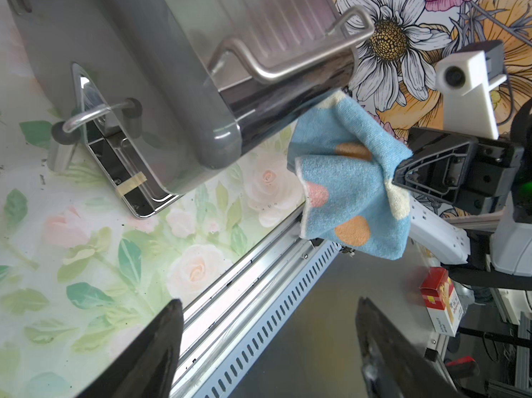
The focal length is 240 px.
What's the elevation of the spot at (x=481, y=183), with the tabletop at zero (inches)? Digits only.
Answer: 11.7
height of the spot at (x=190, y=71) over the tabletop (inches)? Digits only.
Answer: 10.7
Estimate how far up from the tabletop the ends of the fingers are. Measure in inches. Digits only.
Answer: 11.0
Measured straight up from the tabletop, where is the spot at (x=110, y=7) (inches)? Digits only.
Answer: 10.3
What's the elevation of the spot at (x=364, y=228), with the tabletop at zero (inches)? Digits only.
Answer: 7.7
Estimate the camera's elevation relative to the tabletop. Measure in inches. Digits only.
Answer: 14.4
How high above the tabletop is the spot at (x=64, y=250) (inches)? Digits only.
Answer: 0.0
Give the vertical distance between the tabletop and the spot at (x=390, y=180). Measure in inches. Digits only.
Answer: 9.6
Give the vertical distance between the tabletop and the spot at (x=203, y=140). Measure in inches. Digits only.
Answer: 10.5
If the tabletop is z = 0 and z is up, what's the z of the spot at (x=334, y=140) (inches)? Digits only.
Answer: 8.0
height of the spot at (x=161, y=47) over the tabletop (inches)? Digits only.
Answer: 10.7
